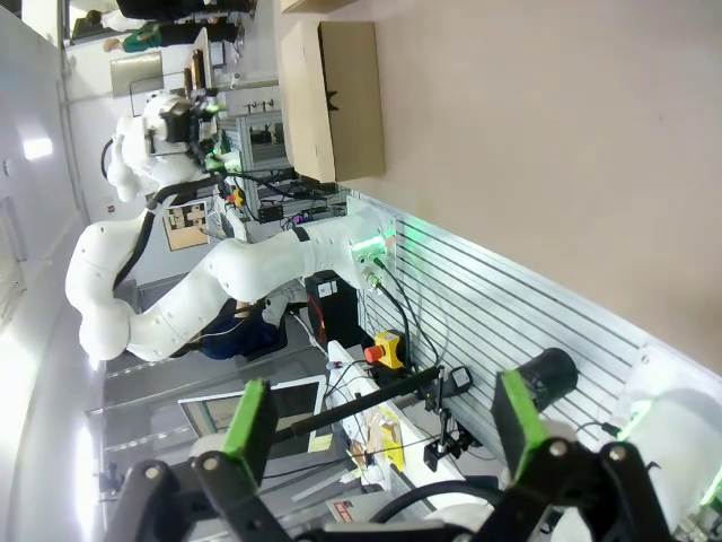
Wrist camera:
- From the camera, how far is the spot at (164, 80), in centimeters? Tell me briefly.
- Along the camera's viewing axis, the spot at (164, 80) is 466.6cm out.
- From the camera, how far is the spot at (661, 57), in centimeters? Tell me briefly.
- Along the camera's viewing axis, the spot at (661, 57) is 21.1cm out.
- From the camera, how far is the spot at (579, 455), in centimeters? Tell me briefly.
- Along the camera's viewing axis, the spot at (579, 455) is 8.9cm out.
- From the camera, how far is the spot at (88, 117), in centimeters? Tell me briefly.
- Along the camera's viewing axis, the spot at (88, 117) is 432.9cm out.
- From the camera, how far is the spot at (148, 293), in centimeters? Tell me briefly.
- Along the camera's viewing axis, the spot at (148, 293) is 479.9cm out.
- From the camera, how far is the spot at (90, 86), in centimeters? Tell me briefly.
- Along the camera's viewing axis, the spot at (90, 86) is 419.4cm out.
